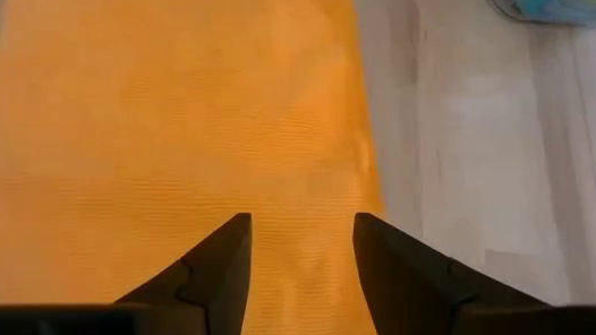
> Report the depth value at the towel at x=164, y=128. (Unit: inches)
The camera is 7.2 in from the towel at x=164, y=128.
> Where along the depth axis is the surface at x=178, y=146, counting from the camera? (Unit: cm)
Approximately 18.4 cm.
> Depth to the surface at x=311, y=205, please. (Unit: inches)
The depth is 8.0 in.
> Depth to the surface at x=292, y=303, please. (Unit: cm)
Estimated at 18.5 cm.
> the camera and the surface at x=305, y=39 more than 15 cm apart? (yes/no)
Yes.
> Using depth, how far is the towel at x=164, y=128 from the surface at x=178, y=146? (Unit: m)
Close to 0.012 m.
